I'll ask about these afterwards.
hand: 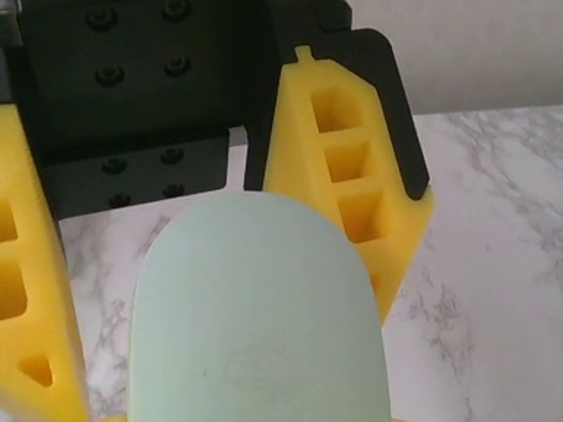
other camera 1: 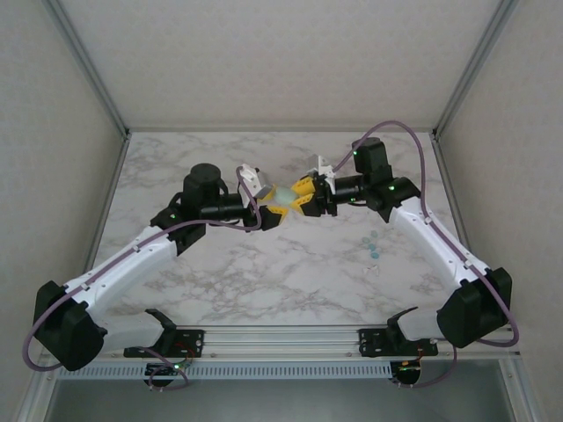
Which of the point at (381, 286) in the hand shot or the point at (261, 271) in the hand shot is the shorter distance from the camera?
The point at (261, 271) in the hand shot.
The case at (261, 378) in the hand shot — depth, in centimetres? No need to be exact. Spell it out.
Nine centimetres.
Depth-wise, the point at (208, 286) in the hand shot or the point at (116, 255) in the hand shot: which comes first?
The point at (208, 286) in the hand shot.
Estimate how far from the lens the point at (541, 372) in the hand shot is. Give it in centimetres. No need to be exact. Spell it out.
Forty-four centimetres.
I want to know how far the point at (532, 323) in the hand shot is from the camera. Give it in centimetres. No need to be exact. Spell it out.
Forty-eight centimetres.
